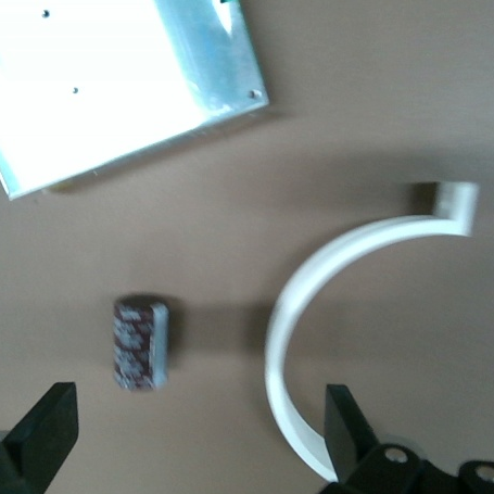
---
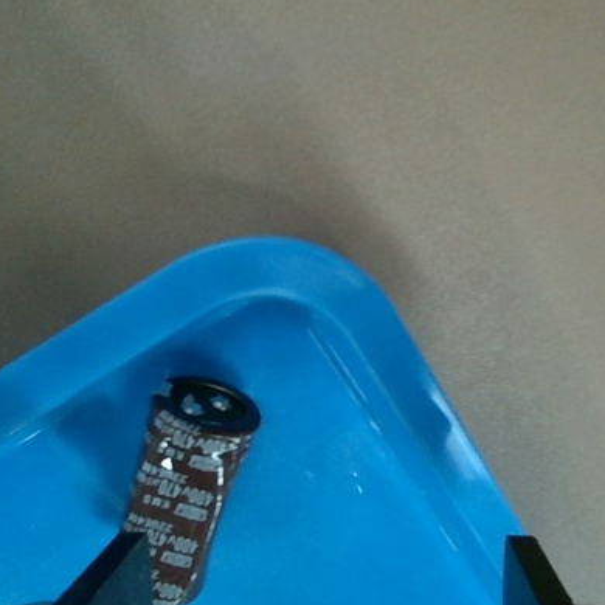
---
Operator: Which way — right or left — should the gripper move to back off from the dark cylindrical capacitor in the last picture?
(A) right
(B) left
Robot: (A) right
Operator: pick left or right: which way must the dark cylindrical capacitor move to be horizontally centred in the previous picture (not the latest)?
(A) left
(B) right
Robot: (B) right
